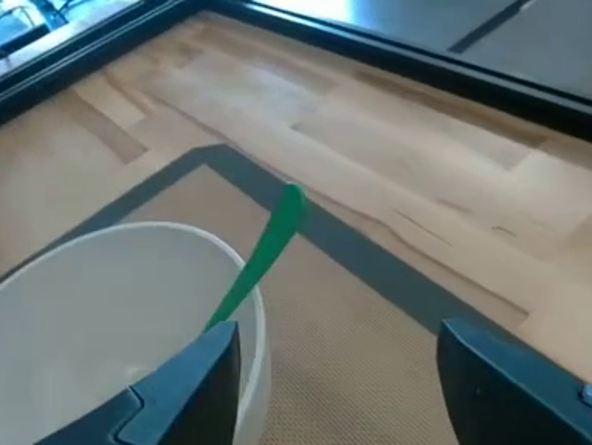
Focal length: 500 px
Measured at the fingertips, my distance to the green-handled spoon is eight centimetres.
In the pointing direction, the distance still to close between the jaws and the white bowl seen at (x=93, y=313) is twelve centimetres.
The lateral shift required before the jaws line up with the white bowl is eleven centimetres to the left.
